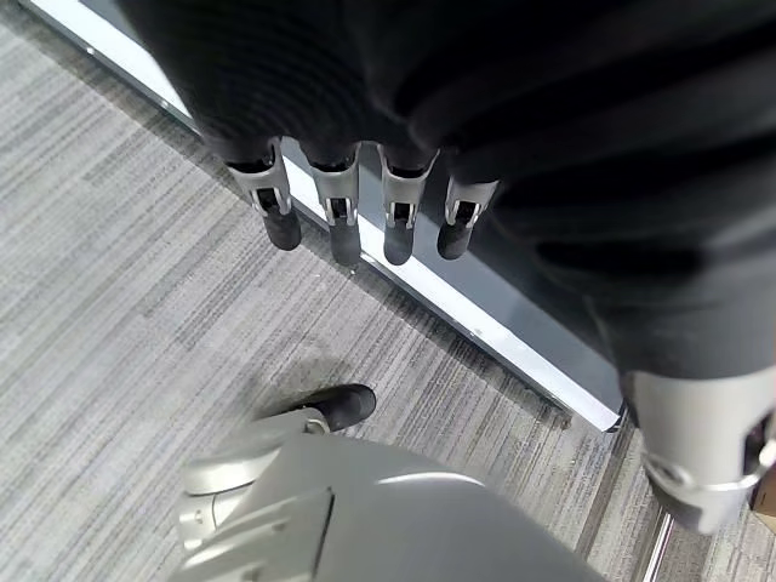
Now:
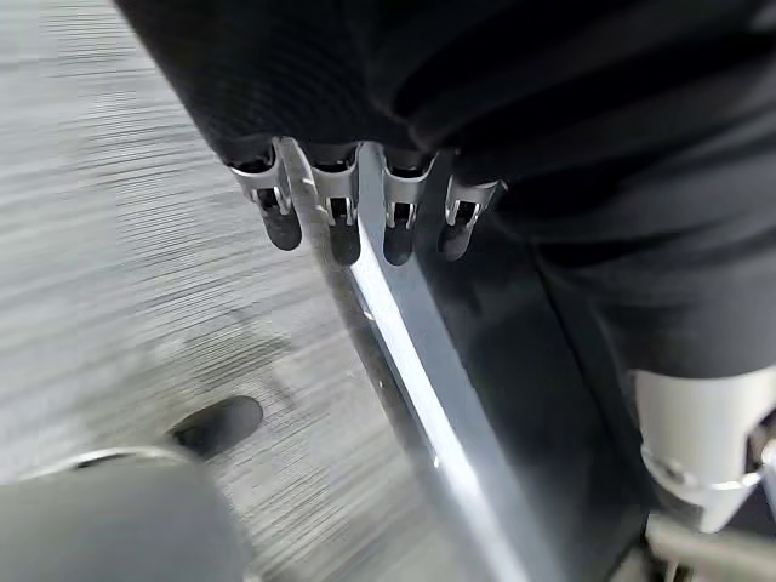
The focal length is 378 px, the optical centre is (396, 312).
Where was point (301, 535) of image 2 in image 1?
hidden
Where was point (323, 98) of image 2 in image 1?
on the gripper
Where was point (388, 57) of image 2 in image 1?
on the gripper
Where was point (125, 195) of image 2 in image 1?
[14, 195]
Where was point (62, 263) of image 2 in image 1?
out of view
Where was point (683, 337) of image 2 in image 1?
on the gripper
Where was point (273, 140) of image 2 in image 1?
on the gripper
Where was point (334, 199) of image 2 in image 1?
on the gripper
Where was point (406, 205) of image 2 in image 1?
on the gripper
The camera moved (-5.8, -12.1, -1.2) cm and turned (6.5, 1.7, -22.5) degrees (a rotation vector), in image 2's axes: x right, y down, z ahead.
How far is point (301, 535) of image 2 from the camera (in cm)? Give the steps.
In image 1: hidden, so can't triangulate
Depth ≈ 53.1 cm
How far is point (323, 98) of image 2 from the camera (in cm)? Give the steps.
In image 1: it moves with the camera, so can't triangulate
Depth ≈ 6.8 cm
